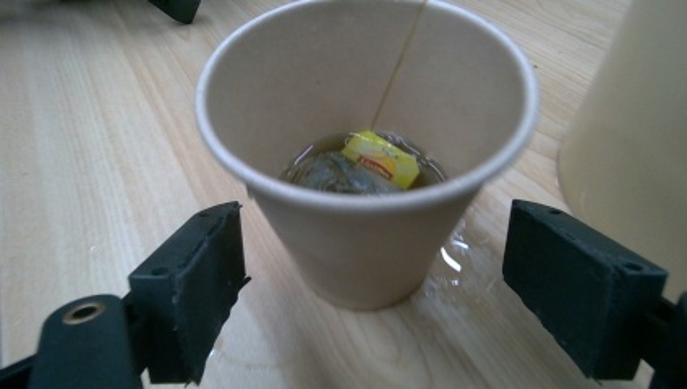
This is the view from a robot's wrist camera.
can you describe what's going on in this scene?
a pale paper cup stands on a light wood-grain surface between two black gripper fingers. inside it is some dark liquid with a tea bag and its yellow tag. a cream-colored object is partly visible at the right edge.
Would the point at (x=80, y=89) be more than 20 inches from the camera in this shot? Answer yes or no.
No.
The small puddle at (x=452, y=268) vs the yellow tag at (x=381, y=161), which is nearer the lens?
yellow tag
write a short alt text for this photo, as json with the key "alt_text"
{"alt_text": "a paper cup with a tea bag in it, standing on a wooden surface between two black gripper fingers"}
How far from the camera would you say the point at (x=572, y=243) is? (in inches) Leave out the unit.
2.8
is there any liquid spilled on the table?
yes, there's a small clear puddle on the table.
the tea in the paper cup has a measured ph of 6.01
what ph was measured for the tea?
the tea's measured ph is 6.01.
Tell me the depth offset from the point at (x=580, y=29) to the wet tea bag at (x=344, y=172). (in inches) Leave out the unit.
-4.5
